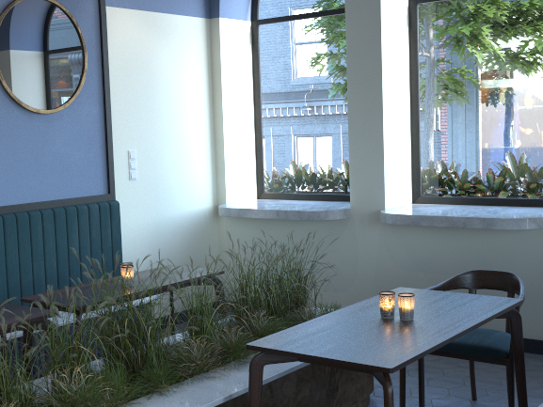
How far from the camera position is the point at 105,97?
647 centimetres

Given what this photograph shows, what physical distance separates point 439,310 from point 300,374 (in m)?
0.79

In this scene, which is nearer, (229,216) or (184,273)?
(184,273)

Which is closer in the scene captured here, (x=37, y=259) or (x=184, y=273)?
(x=184, y=273)

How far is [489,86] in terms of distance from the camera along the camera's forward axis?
6.60 meters

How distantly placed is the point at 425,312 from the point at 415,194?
301 centimetres

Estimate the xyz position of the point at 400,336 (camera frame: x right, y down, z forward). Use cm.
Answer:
(56, 58, 366)

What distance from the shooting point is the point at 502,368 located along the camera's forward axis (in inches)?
225

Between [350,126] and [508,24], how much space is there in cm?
142

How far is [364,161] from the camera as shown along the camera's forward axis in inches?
265

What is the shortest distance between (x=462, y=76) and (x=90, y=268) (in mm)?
3290

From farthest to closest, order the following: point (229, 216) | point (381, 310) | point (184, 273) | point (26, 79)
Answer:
1. point (229, 216)
2. point (26, 79)
3. point (184, 273)
4. point (381, 310)

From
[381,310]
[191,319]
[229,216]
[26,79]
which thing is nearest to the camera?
[381,310]

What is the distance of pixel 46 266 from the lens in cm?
598

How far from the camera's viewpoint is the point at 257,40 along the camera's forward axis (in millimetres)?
7820

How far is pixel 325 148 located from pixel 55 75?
256 centimetres

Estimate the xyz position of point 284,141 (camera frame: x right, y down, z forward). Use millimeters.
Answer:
(120, -578, 7775)

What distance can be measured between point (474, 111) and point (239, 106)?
2174 millimetres

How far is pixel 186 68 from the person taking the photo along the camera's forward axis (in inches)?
287

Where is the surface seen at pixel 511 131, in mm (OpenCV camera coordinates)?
(1844, -559, 6534)

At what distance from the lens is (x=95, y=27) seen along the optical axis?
252 inches

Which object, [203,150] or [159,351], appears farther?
[203,150]

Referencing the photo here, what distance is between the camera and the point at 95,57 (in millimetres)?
6411
